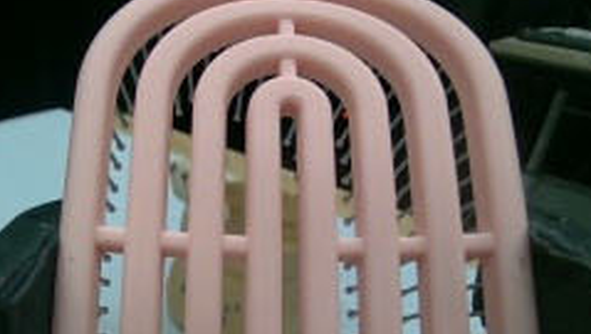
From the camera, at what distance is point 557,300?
73 millimetres

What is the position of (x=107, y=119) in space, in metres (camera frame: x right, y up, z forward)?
(-0.029, 0.007, 0.081)

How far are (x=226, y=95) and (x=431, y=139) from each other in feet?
0.106

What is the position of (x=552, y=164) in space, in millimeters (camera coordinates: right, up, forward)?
(720, 2, 1603)

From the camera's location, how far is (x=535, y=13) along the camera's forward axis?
163.2 cm

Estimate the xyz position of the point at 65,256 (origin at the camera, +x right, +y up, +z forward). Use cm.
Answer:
(-3.1, -1.2, 6.8)

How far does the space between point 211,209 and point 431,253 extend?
0.031 m

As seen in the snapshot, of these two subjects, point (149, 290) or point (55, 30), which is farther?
point (55, 30)

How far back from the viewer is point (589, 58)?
1.200 metres

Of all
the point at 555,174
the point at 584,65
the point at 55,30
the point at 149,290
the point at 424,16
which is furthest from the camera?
the point at 555,174

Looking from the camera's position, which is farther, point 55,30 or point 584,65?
point 55,30

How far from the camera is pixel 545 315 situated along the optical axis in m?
0.074

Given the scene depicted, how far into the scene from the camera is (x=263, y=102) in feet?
0.282

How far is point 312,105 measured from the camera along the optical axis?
0.284 feet

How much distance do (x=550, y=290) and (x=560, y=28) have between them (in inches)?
67.95

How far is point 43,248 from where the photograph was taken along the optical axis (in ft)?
0.221

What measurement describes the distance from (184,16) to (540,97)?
1.626 metres

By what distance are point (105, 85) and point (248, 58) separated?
23mm

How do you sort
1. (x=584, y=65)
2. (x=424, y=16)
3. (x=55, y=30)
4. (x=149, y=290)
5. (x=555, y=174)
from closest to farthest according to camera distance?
(x=149, y=290) < (x=424, y=16) < (x=584, y=65) < (x=55, y=30) < (x=555, y=174)

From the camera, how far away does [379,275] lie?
0.076 metres

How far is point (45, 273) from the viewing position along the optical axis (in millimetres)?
66

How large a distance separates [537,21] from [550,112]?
285 mm

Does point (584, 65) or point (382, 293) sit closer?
point (382, 293)
